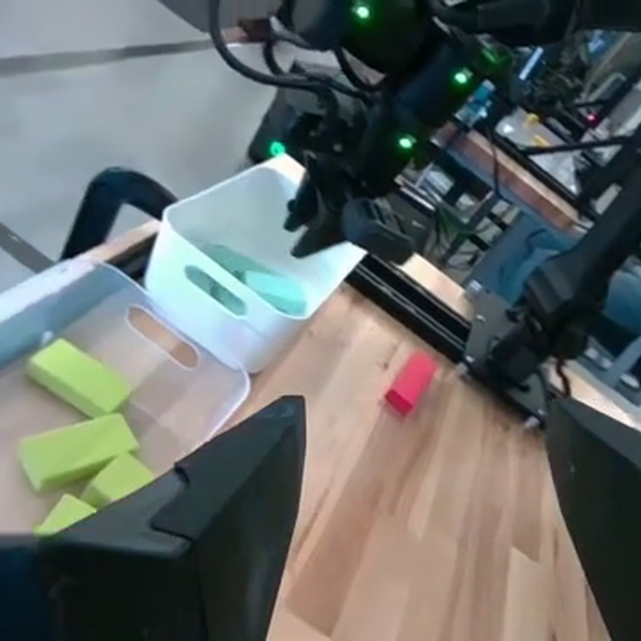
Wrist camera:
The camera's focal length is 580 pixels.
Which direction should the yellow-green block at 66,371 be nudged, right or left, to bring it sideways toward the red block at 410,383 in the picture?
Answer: Right.
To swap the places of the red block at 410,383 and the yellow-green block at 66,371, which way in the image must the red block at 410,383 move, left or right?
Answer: Left.
